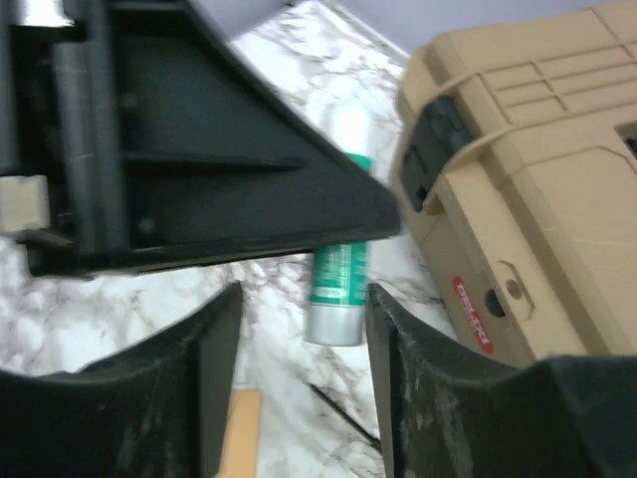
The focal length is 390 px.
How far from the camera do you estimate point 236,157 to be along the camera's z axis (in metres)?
0.104

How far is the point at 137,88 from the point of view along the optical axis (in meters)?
0.101

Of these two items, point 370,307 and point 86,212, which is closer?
point 86,212

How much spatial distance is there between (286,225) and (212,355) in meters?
0.040

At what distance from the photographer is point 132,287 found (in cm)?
43.4

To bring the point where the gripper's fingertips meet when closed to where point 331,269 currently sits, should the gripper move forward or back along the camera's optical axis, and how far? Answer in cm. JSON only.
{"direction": "back", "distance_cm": 2.7}

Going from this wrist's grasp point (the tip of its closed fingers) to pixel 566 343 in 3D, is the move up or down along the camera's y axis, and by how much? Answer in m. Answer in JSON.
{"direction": "down", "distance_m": 0.045}

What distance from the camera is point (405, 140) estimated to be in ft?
1.247

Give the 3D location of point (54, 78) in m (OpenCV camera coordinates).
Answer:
(-0.066, -0.040, 0.095)

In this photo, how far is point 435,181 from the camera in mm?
323

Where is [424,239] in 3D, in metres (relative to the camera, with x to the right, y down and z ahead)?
(0.116, -0.003, 0.439)

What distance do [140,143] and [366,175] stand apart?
0.208ft

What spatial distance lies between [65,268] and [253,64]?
1.822 ft

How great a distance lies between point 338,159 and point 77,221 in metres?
0.069

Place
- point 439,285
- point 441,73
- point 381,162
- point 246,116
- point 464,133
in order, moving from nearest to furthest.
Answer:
1. point 246,116
2. point 464,133
3. point 441,73
4. point 439,285
5. point 381,162

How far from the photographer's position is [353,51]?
0.601 meters

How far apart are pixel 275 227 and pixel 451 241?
0.967ft

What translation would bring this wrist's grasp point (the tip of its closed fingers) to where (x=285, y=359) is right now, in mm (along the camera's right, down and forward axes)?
(-33, 105, 263)

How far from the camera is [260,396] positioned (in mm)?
396

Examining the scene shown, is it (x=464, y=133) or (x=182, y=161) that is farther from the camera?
(x=464, y=133)

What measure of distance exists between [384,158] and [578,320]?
0.330 metres

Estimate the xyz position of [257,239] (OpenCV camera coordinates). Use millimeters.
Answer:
(-17, -1, 106)

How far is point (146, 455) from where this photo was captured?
66mm

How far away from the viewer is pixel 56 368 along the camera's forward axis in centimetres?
39.6

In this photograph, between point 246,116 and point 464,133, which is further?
point 464,133

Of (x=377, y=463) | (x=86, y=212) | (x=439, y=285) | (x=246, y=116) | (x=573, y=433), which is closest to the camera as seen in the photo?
(x=573, y=433)

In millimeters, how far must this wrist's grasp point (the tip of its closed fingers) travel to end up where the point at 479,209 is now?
188
